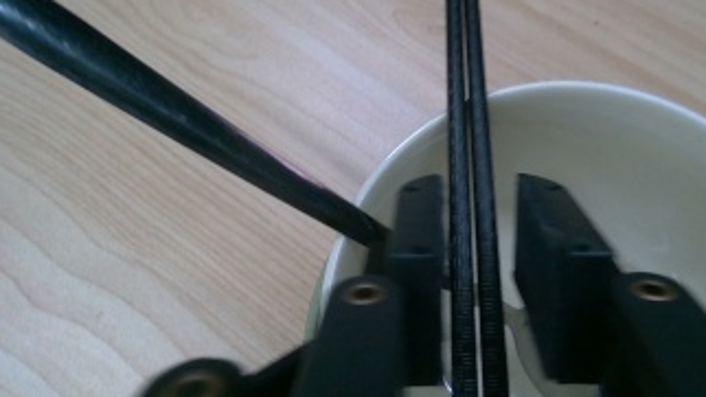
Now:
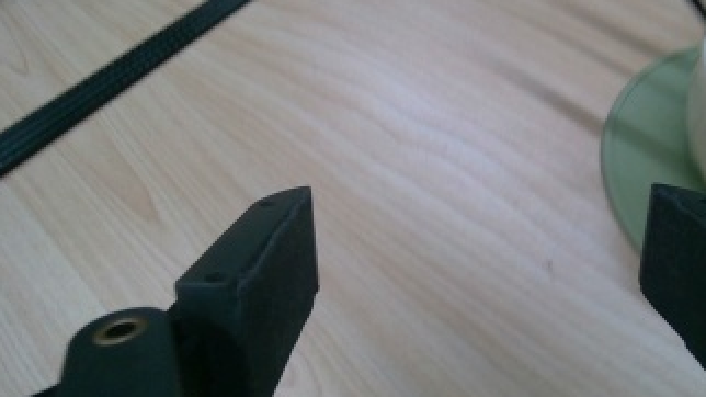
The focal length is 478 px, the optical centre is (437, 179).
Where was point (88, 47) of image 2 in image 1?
out of view
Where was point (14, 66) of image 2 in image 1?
out of view
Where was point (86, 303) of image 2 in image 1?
out of view
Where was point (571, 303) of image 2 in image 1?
out of view
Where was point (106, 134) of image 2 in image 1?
out of view
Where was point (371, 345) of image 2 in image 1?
out of view
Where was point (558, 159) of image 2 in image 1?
[251, 327]
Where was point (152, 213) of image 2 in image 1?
out of view
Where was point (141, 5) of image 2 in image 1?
out of view
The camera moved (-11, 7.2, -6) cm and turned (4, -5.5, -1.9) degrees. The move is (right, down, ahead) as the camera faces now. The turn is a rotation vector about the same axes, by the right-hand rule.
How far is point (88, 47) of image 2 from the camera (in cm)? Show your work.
Match in image 1: out of view, so can't triangulate
Depth ≈ 28.3 cm
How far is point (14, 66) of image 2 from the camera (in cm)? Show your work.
Match in image 1: out of view, so can't triangulate
Depth ≈ 27.8 cm
